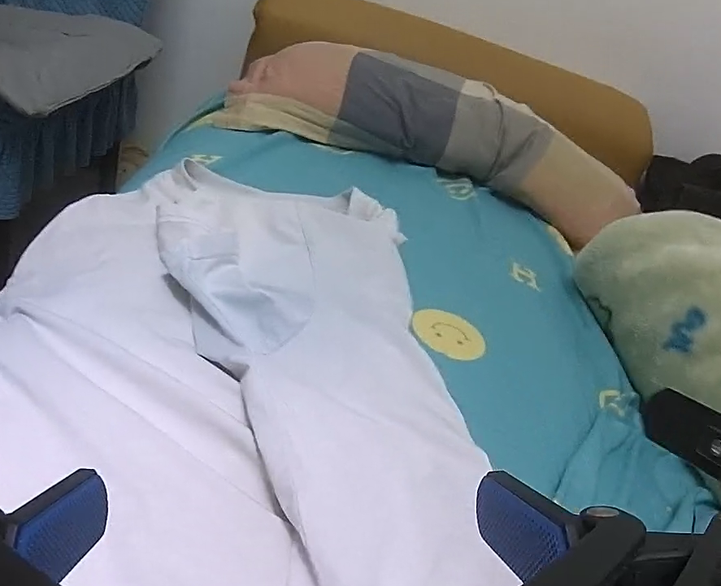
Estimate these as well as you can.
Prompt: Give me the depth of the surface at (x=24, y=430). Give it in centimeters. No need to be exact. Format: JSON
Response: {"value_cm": 30}

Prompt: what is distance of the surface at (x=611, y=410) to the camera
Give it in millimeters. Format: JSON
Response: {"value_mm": 531}

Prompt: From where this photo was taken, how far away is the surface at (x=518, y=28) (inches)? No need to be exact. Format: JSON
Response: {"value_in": 45}

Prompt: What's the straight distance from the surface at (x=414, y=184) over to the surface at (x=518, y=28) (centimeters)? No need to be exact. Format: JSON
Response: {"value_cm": 59}

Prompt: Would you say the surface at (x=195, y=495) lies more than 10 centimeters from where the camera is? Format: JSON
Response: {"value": true}

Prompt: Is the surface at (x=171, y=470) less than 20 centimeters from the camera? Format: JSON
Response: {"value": false}

